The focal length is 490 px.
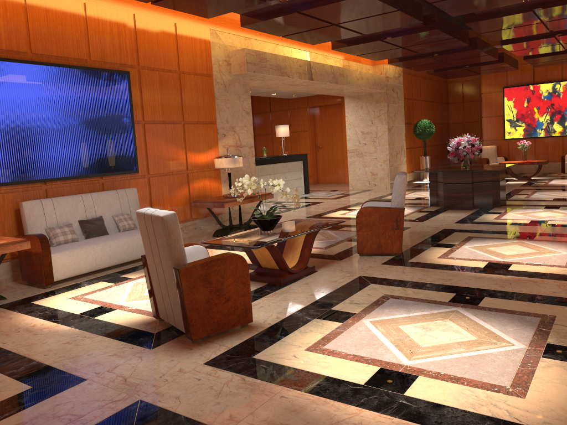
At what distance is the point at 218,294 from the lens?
11.7 ft

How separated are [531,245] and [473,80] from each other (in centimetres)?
1463

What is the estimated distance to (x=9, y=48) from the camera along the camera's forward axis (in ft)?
18.7

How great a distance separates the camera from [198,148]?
8.19 meters

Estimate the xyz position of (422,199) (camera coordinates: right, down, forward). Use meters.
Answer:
(3.12, 0.15, 10.99)

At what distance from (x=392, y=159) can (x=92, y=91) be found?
947 cm

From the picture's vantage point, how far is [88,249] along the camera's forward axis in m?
5.72

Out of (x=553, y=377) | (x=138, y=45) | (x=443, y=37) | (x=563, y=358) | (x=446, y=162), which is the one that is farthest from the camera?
(x=446, y=162)

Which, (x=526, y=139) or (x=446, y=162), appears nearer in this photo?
(x=526, y=139)

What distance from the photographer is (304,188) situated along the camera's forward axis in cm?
1383

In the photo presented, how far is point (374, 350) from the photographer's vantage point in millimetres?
3214

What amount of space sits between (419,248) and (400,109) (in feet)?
30.4

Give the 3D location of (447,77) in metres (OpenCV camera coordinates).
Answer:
(5.37, -3.77, 16.05)

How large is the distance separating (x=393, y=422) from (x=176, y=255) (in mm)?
1815

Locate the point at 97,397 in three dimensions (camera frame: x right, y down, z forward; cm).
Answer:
(-107, 118, 282)

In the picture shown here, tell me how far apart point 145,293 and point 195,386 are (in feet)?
7.27

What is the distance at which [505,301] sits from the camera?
398cm

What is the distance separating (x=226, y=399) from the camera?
8.88ft

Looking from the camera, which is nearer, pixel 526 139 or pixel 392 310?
pixel 392 310

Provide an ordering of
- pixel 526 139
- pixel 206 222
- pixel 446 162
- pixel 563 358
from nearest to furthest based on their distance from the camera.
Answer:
pixel 563 358 → pixel 206 222 → pixel 526 139 → pixel 446 162

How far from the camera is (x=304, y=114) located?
16866 millimetres

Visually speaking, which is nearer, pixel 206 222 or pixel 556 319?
pixel 556 319

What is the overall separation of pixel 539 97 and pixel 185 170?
12712 millimetres
